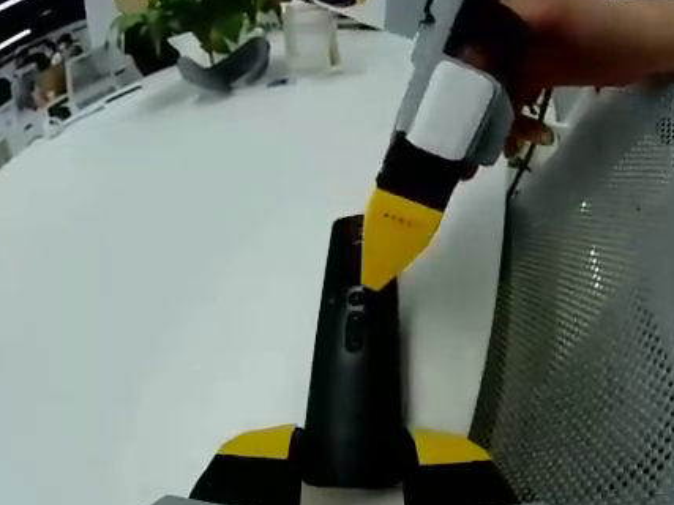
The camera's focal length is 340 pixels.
Query: How far is pixel (567, 145) from me, looking through this camera (cm)?
Result: Approx. 17.4 centimetres.
Query: What is the distance between the camera and pixel (229, 276) (cm)?
Result: Approx. 19.4 centimetres.
Query: Depth reading at pixel (111, 149) (cm)?
Result: Approx. 39.8 centimetres.
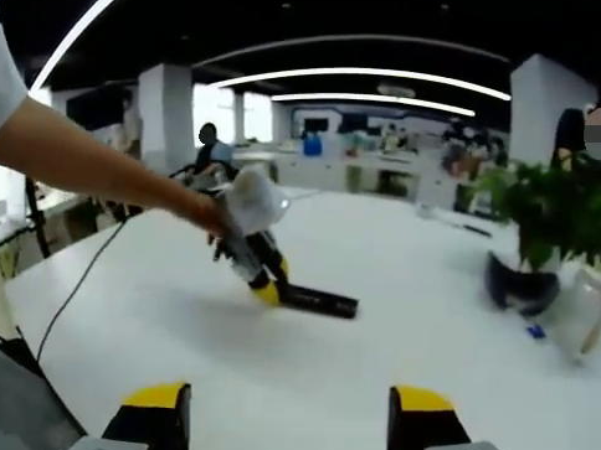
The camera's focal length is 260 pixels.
Query: How far is pixel (447, 254) from me, looking through this camera (cm)?
Result: Approx. 58.3 centimetres.
Query: What is the distance between the camera and pixel (393, 185) (cm)?
Result: Approx. 466.4 centimetres.
Query: Depth reading at pixel (286, 107) (cm)?
Result: Approx. 531.6 centimetres.
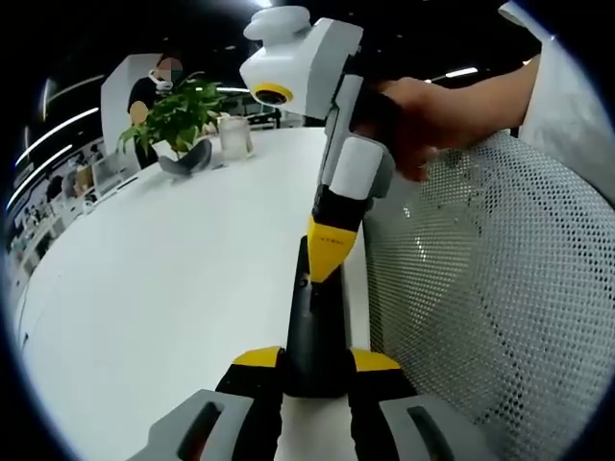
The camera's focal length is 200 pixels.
Query: How far is pixel (294, 401) from me, looking through this camera (cm)?
Result: Approx. 9.7 centimetres.
Query: What is the distance between the camera and pixel (168, 171) (cm)?
Result: Approx. 40.2 centimetres.
Query: Depth reading at pixel (150, 302) (cm)?
Result: Approx. 14.6 centimetres.
